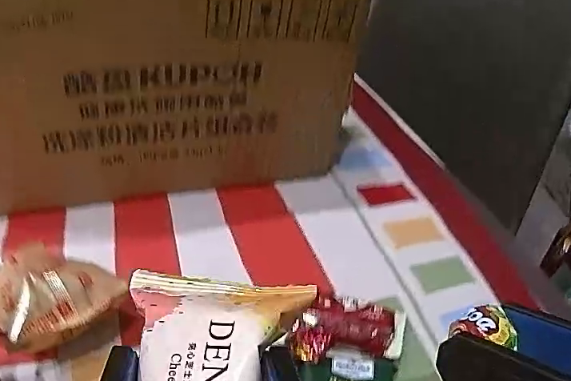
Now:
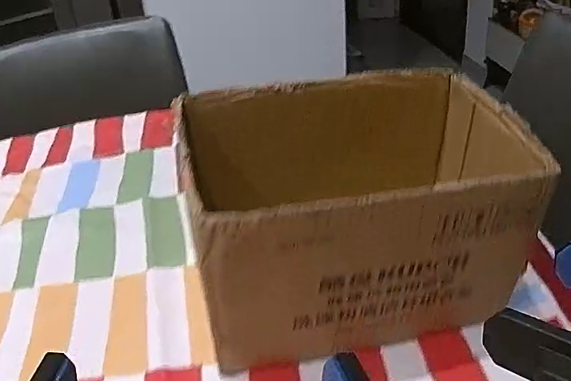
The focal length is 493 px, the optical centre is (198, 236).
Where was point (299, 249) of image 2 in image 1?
[31, 30]
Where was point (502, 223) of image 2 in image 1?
[301, 25]
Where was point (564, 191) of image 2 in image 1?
[434, 107]
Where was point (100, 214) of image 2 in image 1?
out of view
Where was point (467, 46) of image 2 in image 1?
hidden
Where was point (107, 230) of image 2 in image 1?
out of view
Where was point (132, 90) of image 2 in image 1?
out of view
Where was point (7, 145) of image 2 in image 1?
out of view
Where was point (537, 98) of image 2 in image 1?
[409, 13]
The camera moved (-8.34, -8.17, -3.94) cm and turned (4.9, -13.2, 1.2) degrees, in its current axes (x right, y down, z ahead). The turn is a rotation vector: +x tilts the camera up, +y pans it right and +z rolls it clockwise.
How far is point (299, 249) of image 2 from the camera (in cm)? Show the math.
Match in image 1: (31, 30)
Lens distortion: too large to triangulate
Estimated depth ≈ 26.1 cm
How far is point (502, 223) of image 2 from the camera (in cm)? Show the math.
Match in image 1: (301, 25)
Lens distortion: too large to triangulate
Estimated depth ≈ 26.2 cm
